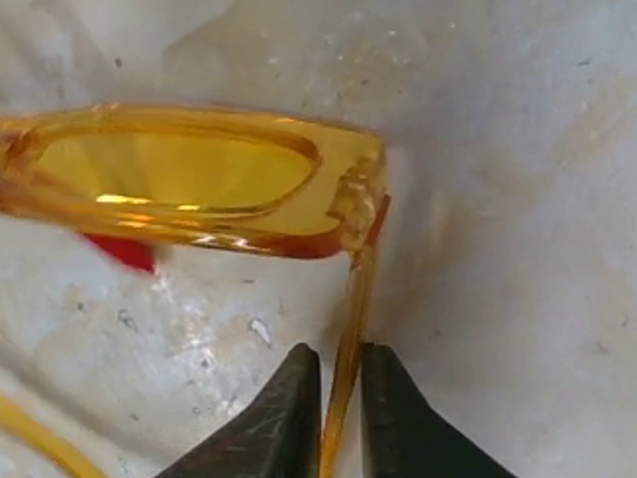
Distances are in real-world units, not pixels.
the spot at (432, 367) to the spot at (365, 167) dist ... 4.2cm.
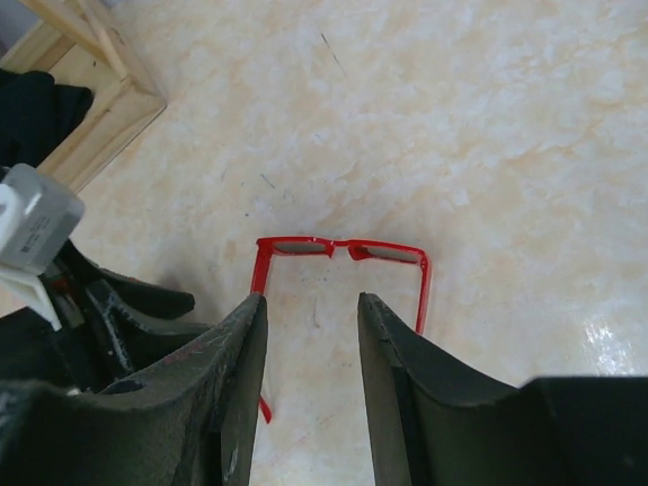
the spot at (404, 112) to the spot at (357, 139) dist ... 4.8cm.
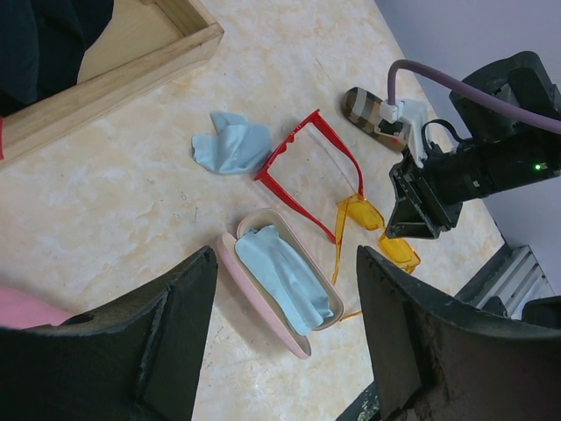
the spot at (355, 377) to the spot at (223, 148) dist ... 33.0cm.
